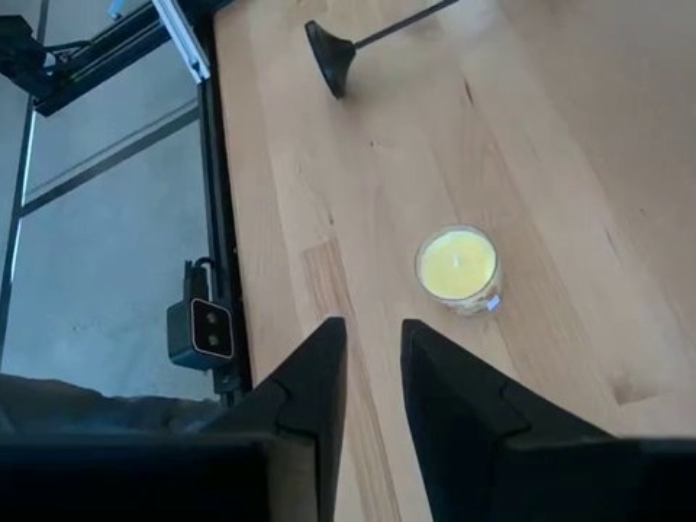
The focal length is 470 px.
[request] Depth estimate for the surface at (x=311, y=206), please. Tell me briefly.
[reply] Approximately 0.407 m.
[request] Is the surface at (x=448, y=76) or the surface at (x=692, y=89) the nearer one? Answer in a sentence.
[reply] The surface at (x=692, y=89) is closest.
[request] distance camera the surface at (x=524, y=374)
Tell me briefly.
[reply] Roughly 0.292 m.
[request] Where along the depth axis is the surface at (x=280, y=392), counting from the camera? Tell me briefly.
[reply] Depth: 0.069 m.
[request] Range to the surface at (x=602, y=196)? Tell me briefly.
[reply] About 0.311 m from the camera.
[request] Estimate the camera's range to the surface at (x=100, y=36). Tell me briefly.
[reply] Depth: 0.615 m.
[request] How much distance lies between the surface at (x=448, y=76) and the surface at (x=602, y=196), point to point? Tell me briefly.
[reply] 0.163 m
